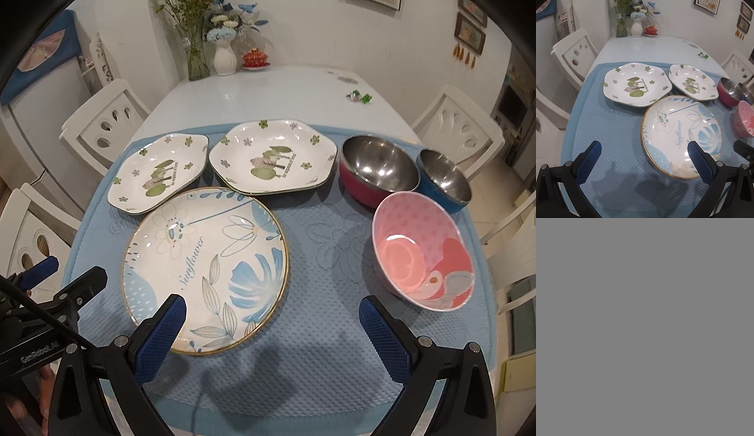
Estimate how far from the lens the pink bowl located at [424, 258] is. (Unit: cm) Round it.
22 cm

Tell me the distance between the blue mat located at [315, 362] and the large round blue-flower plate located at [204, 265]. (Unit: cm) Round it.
16 cm

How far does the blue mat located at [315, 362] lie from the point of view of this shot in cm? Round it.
18 cm

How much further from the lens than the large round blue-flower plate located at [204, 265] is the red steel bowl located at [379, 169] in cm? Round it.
4 cm

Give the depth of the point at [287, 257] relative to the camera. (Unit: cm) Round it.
21 cm

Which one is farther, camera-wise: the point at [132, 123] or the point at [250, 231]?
the point at [132, 123]

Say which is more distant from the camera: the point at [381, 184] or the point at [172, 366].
the point at [381, 184]

